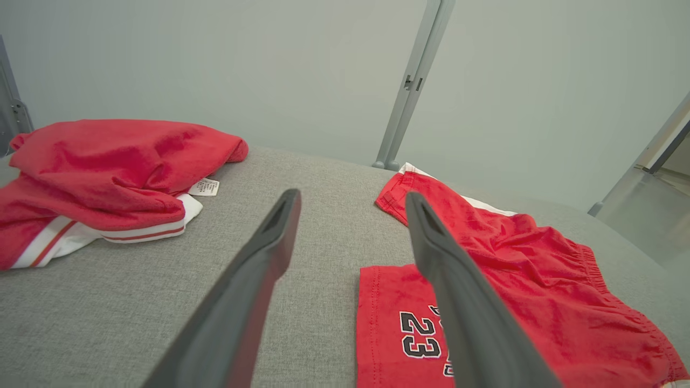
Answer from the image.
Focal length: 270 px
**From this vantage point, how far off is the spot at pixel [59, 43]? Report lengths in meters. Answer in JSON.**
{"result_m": 0.541}

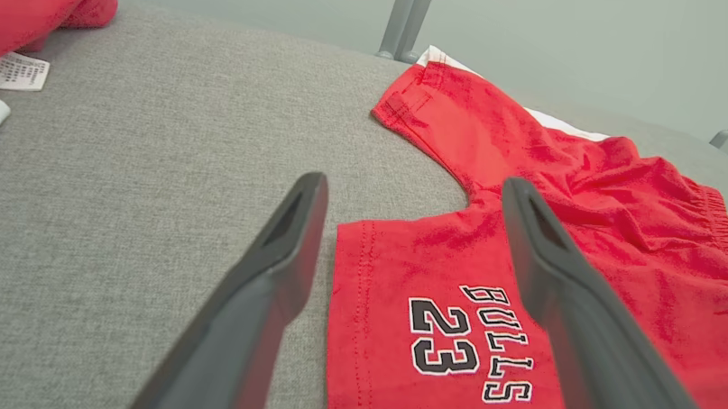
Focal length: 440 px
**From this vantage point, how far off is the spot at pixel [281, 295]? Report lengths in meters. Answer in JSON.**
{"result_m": 0.079}

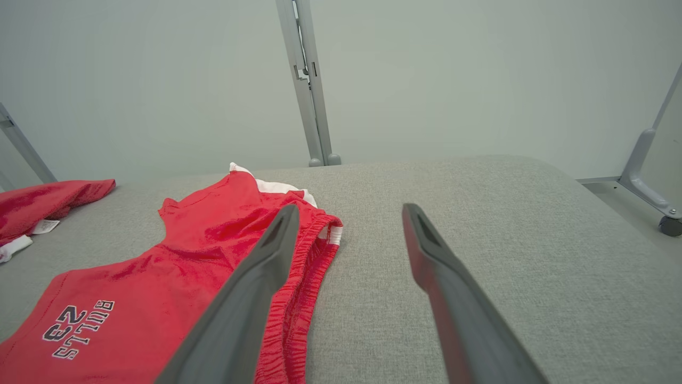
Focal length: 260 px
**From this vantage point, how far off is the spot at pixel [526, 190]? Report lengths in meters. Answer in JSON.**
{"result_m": 0.338}

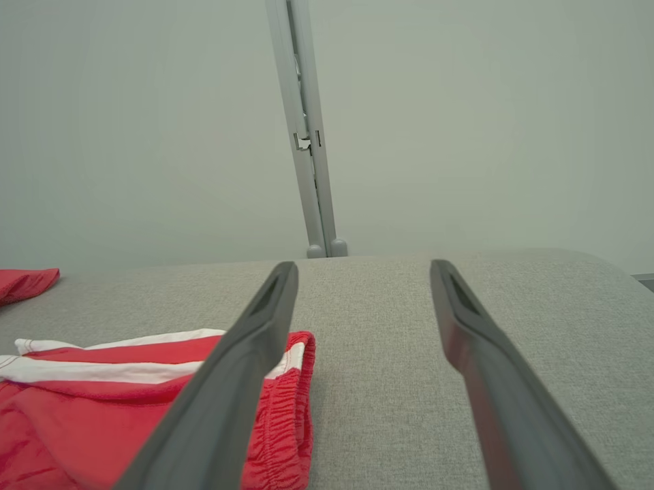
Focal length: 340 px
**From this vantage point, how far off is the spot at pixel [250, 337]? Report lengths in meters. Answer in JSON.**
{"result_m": 0.080}

